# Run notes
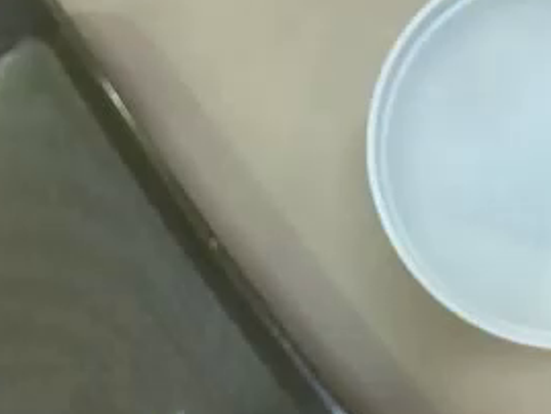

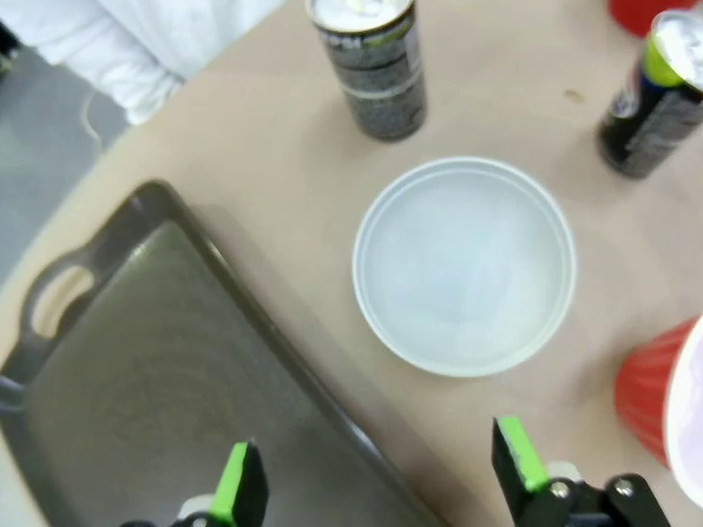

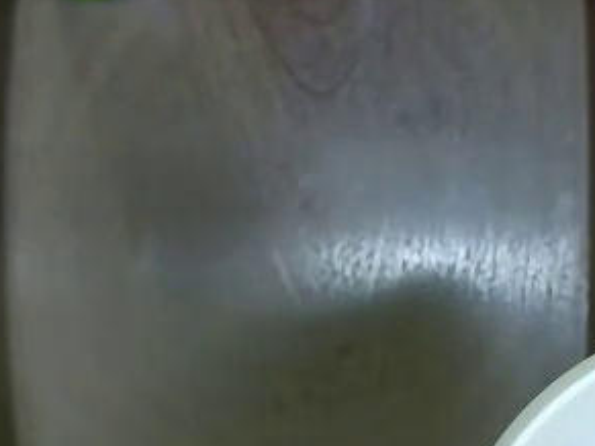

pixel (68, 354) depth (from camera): 30 cm
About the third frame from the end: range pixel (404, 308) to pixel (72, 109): 15 cm
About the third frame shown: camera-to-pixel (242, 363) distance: 30 cm
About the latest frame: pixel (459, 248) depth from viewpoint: 30 cm
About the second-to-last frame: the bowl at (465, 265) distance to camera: 24 cm
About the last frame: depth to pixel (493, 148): 30 cm
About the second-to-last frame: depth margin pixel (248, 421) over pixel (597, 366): 3 cm
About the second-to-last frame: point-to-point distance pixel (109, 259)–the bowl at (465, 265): 26 cm
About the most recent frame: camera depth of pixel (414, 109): 30 cm
